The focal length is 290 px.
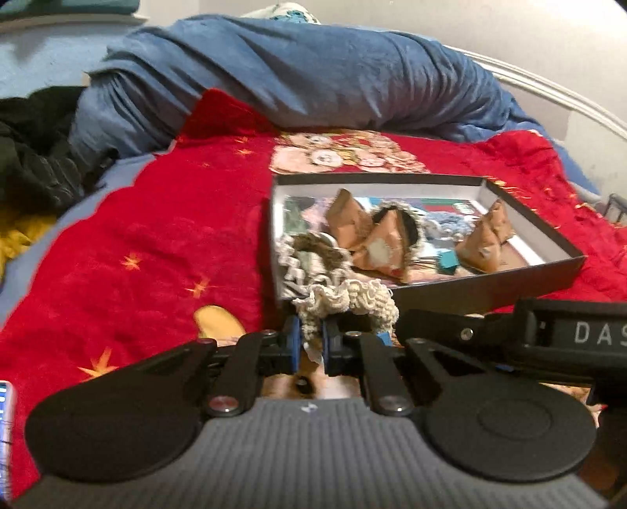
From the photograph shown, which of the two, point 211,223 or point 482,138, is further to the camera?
point 482,138

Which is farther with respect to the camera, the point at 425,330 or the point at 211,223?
the point at 211,223

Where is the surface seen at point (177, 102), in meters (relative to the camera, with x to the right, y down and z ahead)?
(-0.279, -0.308, 0.510)

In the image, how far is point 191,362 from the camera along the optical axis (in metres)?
0.077

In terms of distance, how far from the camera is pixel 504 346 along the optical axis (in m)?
0.072

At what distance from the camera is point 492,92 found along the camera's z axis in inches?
26.21

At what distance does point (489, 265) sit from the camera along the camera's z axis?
23.8 centimetres

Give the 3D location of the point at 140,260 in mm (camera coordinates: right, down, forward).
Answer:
(-163, 11, 246)

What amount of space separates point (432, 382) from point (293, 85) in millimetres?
650

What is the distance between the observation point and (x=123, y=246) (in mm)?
258

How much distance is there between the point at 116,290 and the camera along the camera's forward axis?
7.82 inches

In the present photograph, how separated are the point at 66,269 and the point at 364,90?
652 millimetres

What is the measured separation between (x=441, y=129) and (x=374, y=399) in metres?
0.911

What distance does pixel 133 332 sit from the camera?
0.169 metres

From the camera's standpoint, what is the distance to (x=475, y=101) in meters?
0.680

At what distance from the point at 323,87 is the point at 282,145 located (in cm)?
17.5

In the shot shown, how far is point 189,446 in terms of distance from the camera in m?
0.044

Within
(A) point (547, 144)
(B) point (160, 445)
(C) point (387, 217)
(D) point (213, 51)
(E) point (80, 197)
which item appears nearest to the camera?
(B) point (160, 445)

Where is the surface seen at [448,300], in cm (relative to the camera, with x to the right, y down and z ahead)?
(10.0, 3.8, 19.4)

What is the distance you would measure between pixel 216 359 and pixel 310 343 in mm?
61

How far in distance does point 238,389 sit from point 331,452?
30mm

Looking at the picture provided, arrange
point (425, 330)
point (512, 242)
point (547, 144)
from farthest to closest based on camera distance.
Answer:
point (547, 144) → point (512, 242) → point (425, 330)
